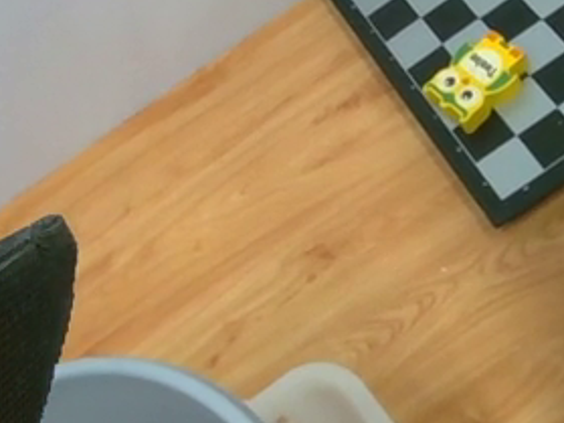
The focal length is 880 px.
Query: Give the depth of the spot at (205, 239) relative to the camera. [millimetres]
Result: 726mm
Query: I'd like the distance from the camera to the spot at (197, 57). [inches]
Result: 31.5in
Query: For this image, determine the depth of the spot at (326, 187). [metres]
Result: 0.696m
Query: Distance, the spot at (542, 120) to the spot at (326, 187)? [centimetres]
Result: 17.8cm
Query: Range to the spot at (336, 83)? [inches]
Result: 28.8in
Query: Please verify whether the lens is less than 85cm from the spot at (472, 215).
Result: yes
